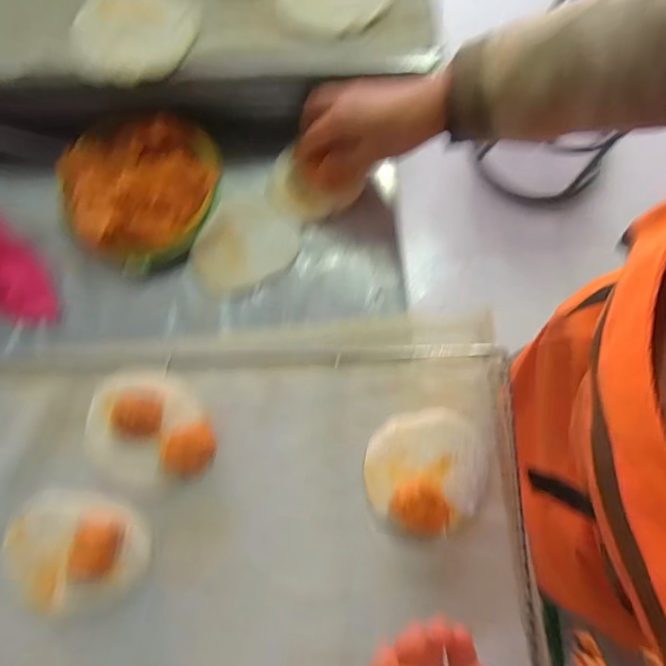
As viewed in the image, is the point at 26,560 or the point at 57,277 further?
the point at 57,277

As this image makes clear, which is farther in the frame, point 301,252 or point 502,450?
point 301,252

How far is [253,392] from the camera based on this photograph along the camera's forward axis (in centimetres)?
40.2

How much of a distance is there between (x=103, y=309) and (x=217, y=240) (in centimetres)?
12.7

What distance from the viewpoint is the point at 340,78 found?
0.401 metres

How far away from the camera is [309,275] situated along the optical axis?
0.437 metres

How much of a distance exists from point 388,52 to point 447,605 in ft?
1.485

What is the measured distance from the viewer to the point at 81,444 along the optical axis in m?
0.388

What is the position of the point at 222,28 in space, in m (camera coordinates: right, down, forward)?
(-0.093, -0.257, 0.399)

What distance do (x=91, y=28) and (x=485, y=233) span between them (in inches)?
42.76

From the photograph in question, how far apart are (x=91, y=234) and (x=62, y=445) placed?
0.577ft

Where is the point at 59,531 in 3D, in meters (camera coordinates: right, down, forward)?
(-0.213, 0.155, 0.369)

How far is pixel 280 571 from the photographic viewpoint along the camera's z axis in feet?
1.205

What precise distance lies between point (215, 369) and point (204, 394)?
0.077 ft

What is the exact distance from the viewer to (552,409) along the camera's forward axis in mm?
580

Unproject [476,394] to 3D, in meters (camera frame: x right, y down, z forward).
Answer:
(0.123, 0.052, 0.405)

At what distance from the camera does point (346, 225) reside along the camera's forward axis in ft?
1.483

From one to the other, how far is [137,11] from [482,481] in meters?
0.483

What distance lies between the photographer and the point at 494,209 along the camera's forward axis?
124.3 centimetres

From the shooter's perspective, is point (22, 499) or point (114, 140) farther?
point (114, 140)

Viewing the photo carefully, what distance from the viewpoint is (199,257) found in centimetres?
41.6
